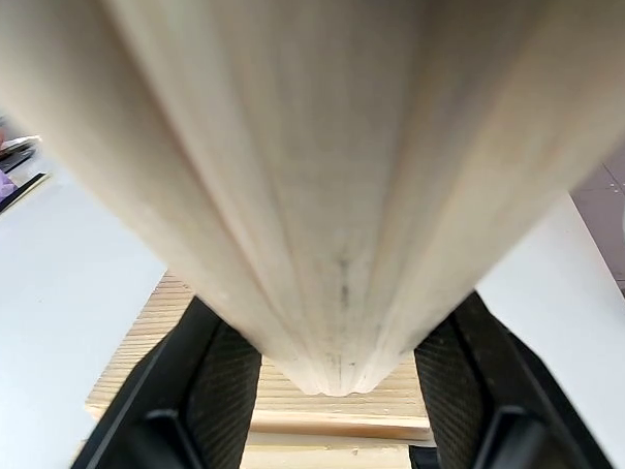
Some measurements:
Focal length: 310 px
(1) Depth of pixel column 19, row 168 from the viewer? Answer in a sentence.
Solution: The z-distance from the camera to pixel column 19, row 168 is 727 millimetres.
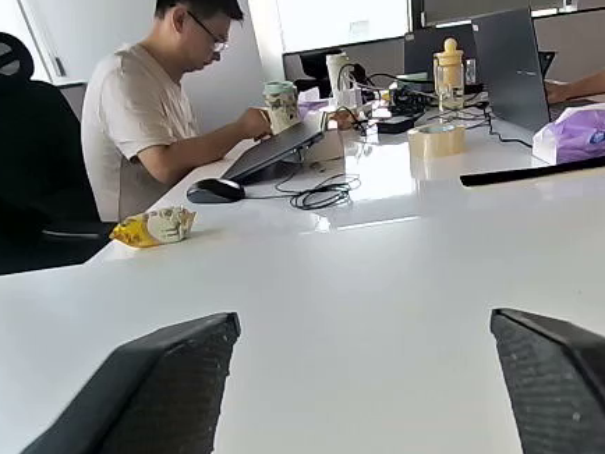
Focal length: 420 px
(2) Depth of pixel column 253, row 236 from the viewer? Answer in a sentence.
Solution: The z-distance from the camera to pixel column 253, row 236 is 541 millimetres.
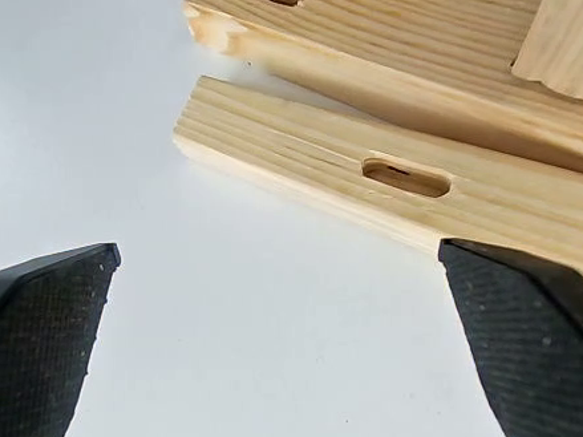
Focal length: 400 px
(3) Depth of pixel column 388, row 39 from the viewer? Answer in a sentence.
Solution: The z-distance from the camera to pixel column 388, row 39 is 159 millimetres.
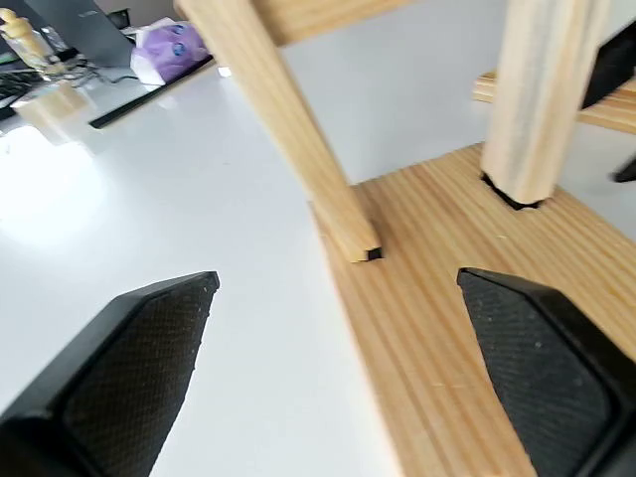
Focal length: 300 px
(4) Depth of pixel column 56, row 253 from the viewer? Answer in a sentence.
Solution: The z-distance from the camera to pixel column 56, row 253 is 277 millimetres.
